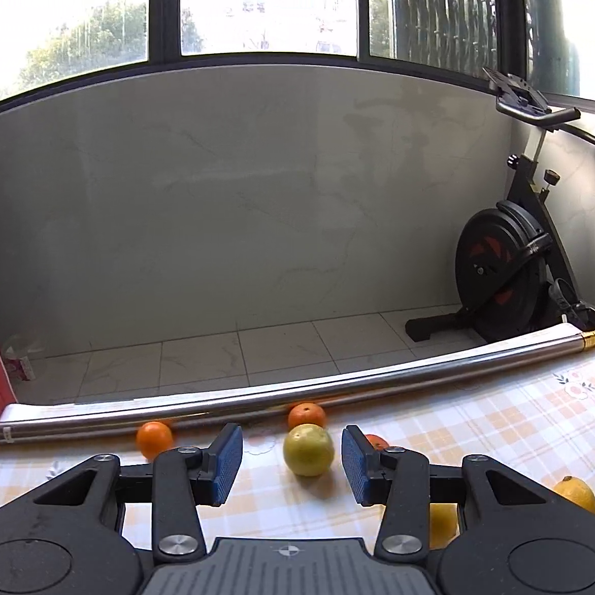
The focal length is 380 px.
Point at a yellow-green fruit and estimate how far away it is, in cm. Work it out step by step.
Position in the image: (306, 448)
Opposite edges: (308, 424), (308, 476)
Size in pixels = 476 - 424 = 52 px
True size ≈ 4.7 cm
Distance = focal length · true size / size in pixels = 380 · 4.7 / 52 = 34.3 cm
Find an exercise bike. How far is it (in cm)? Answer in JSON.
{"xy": [515, 280], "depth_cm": 110.2}
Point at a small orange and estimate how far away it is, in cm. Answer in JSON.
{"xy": [154, 438], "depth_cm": 33.4}
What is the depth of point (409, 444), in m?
0.362
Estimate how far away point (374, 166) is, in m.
1.251
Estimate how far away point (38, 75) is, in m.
0.902
